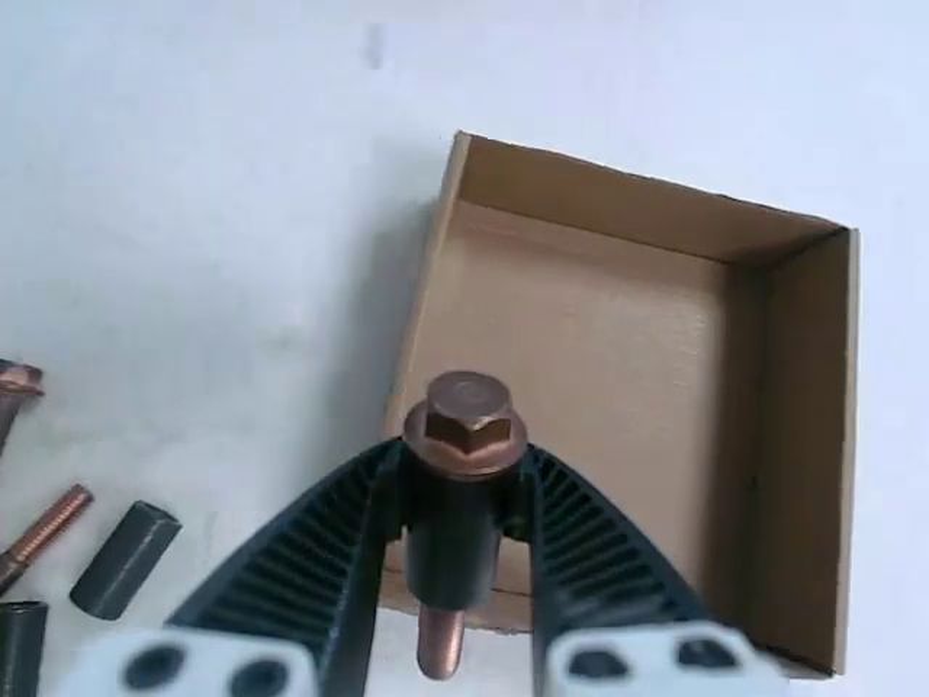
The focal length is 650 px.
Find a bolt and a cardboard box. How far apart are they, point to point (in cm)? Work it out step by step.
Bolt: at (76, 500), depth ≈ 21.9 cm
Cardboard box: at (665, 325), depth ≈ 26.5 cm
Difference across the image ≈ 21.8 cm
Depth difference = 26.5 − 21.9 = 4.6 cm
Straight-line distance = √(difference across the image² + depth difference²) = √(21.8² + 4.6²) = 22.3 cm
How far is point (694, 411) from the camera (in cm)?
25.9
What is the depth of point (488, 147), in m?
0.228
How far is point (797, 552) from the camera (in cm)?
22.3
